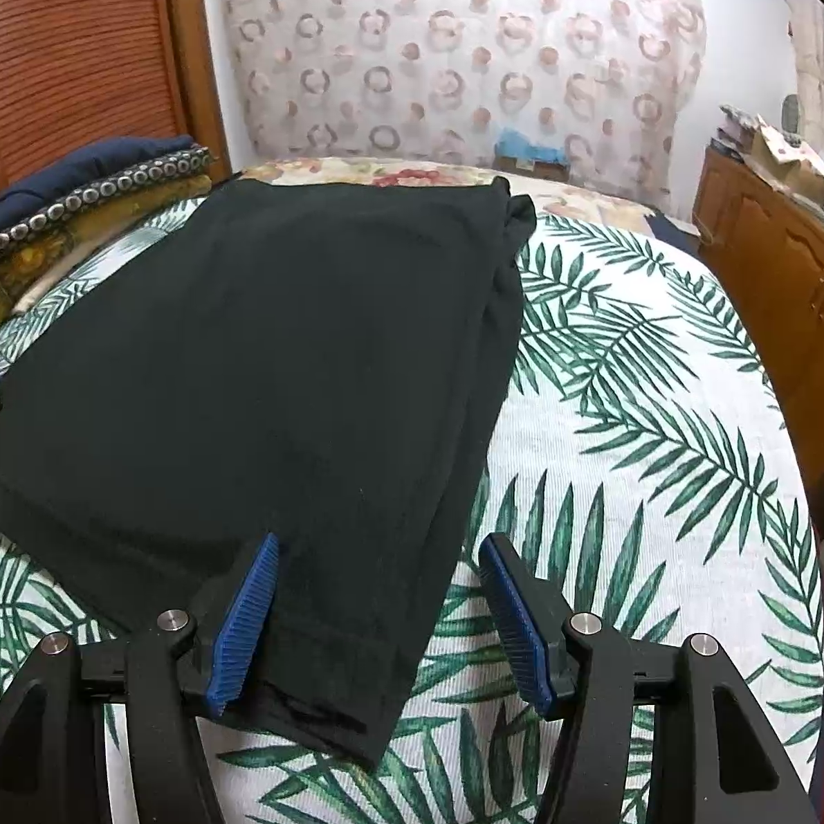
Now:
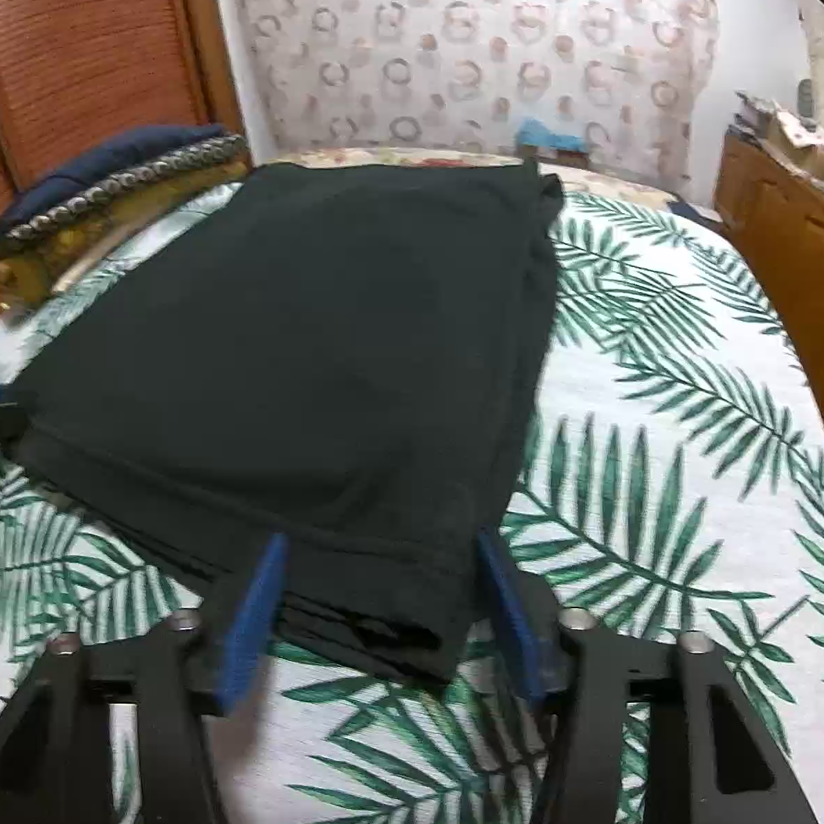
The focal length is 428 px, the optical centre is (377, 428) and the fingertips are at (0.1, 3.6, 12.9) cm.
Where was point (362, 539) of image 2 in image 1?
[288, 615]
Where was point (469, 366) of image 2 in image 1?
[411, 424]
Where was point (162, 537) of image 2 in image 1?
[97, 595]
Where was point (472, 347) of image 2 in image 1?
[417, 401]
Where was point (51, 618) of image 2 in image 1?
[5, 664]
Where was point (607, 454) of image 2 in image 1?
[559, 518]
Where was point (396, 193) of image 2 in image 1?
[357, 218]
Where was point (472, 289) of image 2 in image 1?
[422, 331]
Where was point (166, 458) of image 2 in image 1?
[101, 513]
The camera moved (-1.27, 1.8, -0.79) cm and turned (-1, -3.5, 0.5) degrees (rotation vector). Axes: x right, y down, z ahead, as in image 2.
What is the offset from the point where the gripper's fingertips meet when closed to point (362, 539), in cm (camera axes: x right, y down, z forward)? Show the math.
Same point in image 1: (288, 615)
Lens distortion: too large to triangulate
Estimated depth: about 11.7 cm
Right of the camera = (x - centre x) * depth / focal length = (362 - 377) * 11.7 / 428 = -0.4 cm
Down from the camera = (y - centre y) * depth / focal length = (539 - 428) * 11.7 / 428 = 3.0 cm
Offset = (right, down, depth) - fingertips = (-0.4, 3.0, 11.7) - (0.1, 3.6, 12.9) = (-0.5, -0.6, -1.2) cm
If I closed now, would that point be between the fingertips? yes
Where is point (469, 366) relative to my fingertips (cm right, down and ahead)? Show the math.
Same point in image 1: (411, 424)
Lens distortion: small
Corrected for the turn = (411, 424) rotated by (1, 3.5, -0.5) degrees = (437, 416)
Parallax in y = 416 - 366 = 50 px
Pixels from centre = 416 - 428 = -12 px
Depth = (focal length * move down - pixels from centre * move ahead) / parallax = (428 * 1.8 - (-12) * (-0.79)) / 50 = (770.4 - 9.48) / 50 = 760.92 / 50 = 15.2 cm
Right of the camera: about 3.4 cm
Down from the camera: about -2.3 cm
Offset = (right, down, depth) - fingertips = (3.4, -2.3, 15.2) - (0.1, 3.6, 12.9) = (3.3, -5.9, 2.3) cm
If I closed now, would that point be between the fingertips? no
